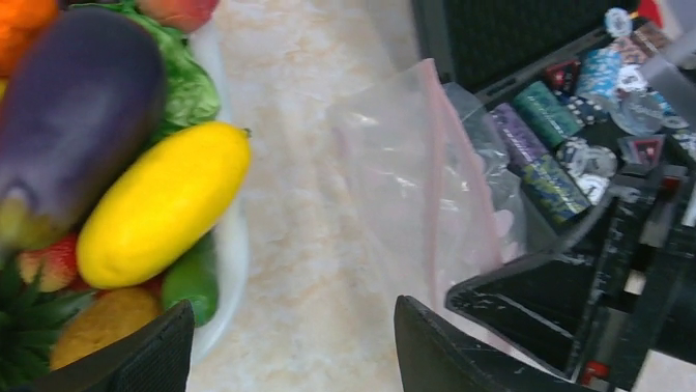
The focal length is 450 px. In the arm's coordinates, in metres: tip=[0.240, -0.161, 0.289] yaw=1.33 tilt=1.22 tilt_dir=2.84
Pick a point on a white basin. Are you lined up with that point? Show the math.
White basin: pixel (231, 250)
Going straight down, the gripper lands at: (246, 372)
Offset right in the picture ≈ -0.022 m
Offset up in the picture ≈ 0.064 m
Picture right, in the arm's axes = (cos(yaw), sin(yaw)) = (cos(1.33), sin(1.33)) = (0.238, 0.971)
Picture up, in the arm's axes = (-sin(yaw), cos(yaw)) = (-0.971, 0.238)
Move = offset right × picture right + offset up × picture up = -0.022 × (0.238, 0.971) + 0.064 × (-0.971, 0.238) = (-0.067, -0.006) m
Target = tip + move = (0.240, -0.161) + (-0.067, -0.006) = (0.173, -0.167) m
Length of the move = √((-0.067)² + (-0.006)²) = 0.067 m
Lined up (within 0.02 m)? 0.067 ≥ 0.02, so no
